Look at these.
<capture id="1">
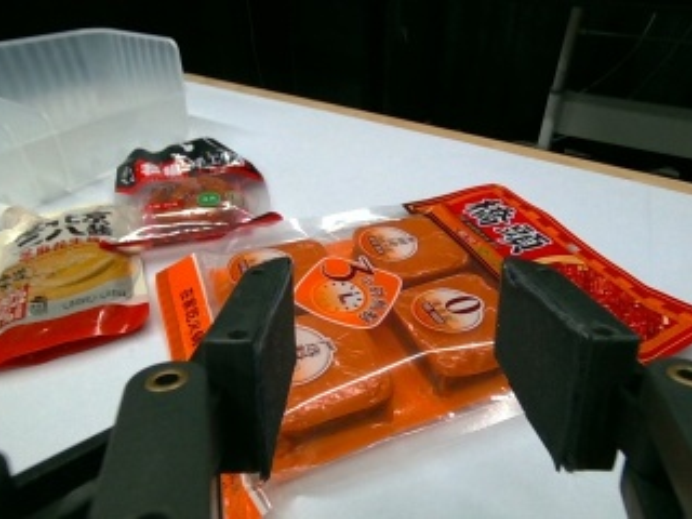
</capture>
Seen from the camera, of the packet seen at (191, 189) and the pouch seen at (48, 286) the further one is the packet.
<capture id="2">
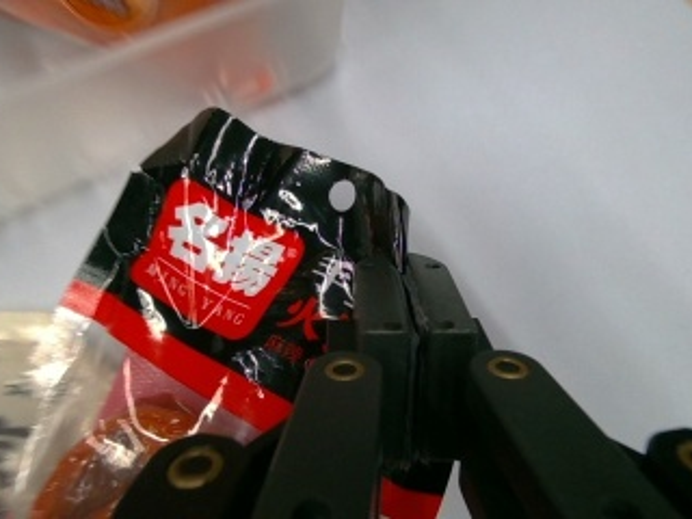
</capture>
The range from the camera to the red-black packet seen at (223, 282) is 0.107 m.
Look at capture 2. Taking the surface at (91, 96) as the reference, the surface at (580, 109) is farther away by 0.047 m.
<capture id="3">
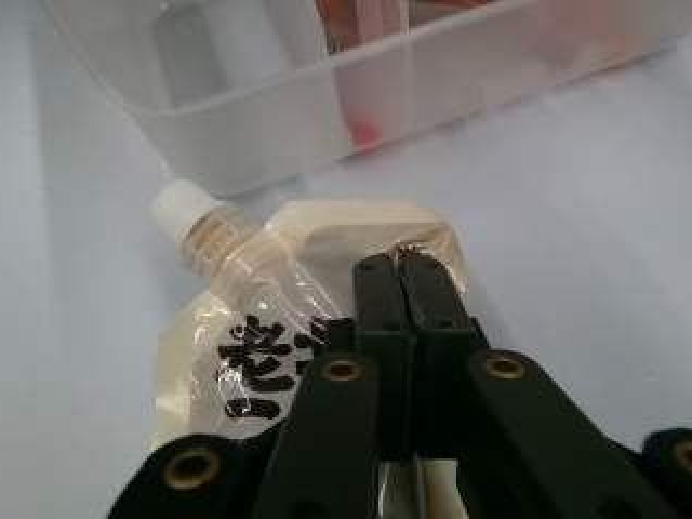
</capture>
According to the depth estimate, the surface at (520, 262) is 0.152 m from the camera.
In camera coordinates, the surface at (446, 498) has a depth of 0.084 m.
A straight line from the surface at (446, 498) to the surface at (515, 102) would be 0.154 m long.
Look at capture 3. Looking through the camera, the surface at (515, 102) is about 0.184 m away.
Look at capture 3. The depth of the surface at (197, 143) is 0.139 m.
